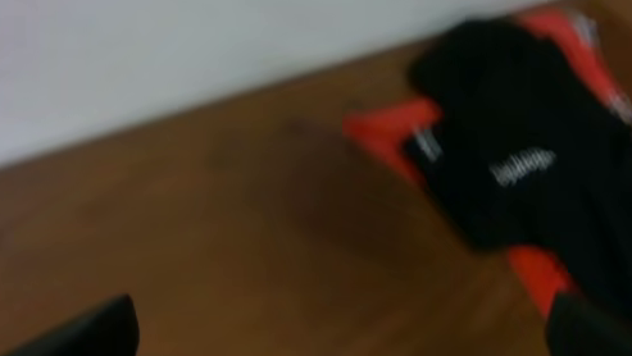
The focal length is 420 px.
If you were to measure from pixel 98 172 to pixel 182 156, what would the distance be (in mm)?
93

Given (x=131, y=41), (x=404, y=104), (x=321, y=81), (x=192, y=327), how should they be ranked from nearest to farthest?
(x=192, y=327) < (x=131, y=41) < (x=404, y=104) < (x=321, y=81)

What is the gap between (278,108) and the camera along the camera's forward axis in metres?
0.490

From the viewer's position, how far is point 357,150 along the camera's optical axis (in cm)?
45.0

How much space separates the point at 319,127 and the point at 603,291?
0.313 m

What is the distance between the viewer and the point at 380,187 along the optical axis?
423mm

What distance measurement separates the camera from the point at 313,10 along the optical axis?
446 mm

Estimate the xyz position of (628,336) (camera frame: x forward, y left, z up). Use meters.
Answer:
(0.071, -0.056, -0.028)

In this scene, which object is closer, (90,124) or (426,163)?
(426,163)

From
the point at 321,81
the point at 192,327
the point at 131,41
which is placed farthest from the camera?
the point at 321,81

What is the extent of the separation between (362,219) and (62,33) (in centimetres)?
32.0

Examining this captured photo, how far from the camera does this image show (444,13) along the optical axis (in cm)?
50.5

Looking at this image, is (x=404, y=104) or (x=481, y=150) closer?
(x=481, y=150)

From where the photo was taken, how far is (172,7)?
38.8 cm

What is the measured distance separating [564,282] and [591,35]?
34.4 cm

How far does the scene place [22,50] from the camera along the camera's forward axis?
379mm

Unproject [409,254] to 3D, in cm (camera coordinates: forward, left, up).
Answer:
(38.3, -8.7, -7.1)

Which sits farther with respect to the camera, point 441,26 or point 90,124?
point 441,26

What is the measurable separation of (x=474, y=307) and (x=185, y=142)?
34.6cm

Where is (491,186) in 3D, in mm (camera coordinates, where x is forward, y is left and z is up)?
(392, -169, -8)

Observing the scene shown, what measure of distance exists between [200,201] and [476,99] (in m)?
0.307

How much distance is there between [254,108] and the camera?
494 millimetres

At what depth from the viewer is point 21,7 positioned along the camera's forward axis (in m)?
0.349
